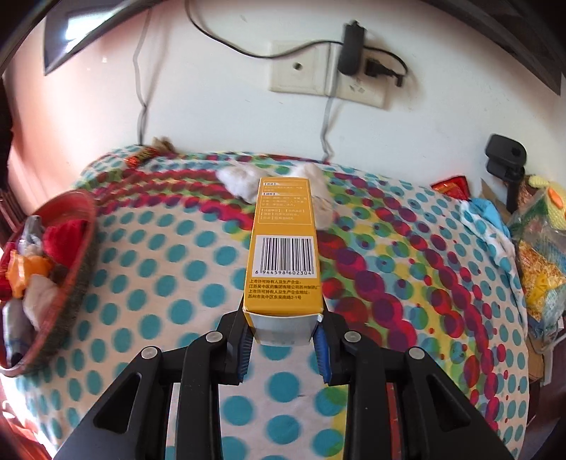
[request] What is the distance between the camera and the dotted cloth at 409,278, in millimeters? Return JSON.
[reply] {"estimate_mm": 197}
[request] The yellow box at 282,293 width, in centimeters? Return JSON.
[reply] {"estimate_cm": 2.8}
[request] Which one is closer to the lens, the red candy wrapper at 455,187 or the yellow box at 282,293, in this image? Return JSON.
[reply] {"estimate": "yellow box"}
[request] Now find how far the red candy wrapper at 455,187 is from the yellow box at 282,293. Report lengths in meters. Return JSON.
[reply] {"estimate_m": 0.390}
